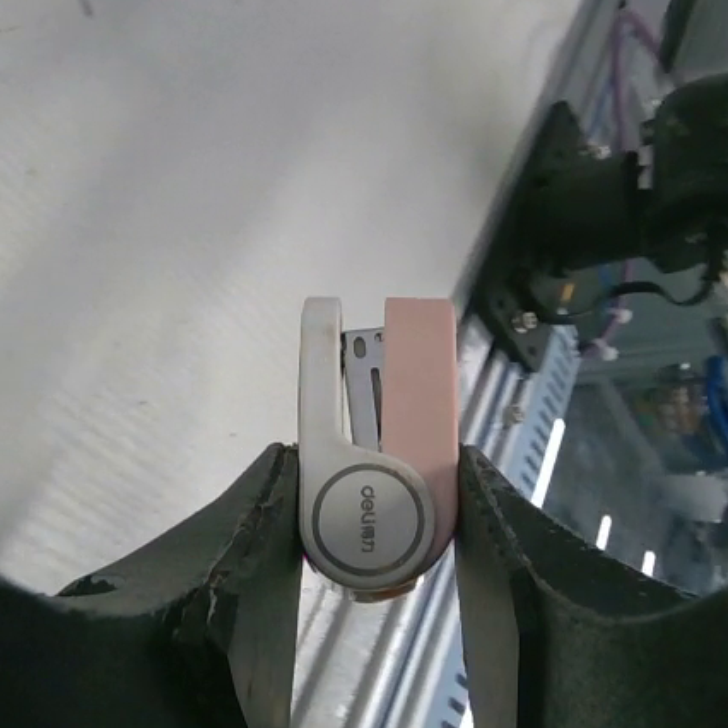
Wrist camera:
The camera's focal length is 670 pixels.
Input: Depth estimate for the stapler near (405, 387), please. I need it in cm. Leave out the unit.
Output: 13.7
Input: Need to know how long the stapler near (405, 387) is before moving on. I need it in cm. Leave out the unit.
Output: 5.6
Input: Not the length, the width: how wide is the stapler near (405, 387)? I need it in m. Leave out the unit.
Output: 0.031
